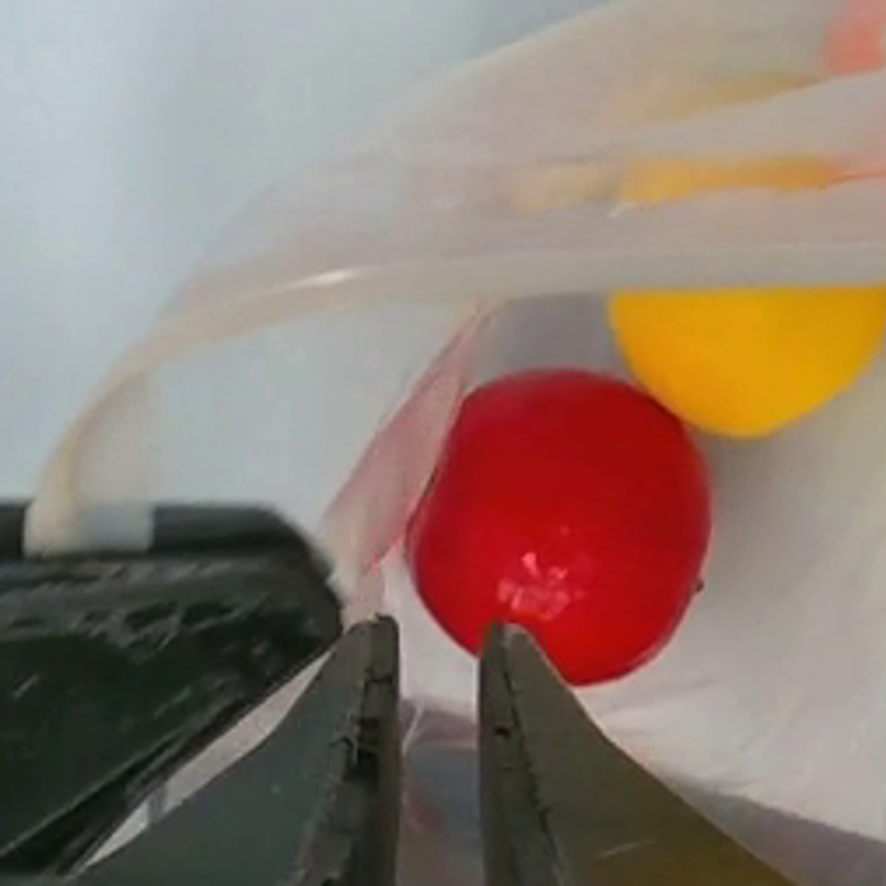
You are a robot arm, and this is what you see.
(1) I need the 3D location of the red ball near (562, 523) in the camera's coordinate frame (x right, y down, z forward). What is it in millimetres?
Solution: 23, 3, 284
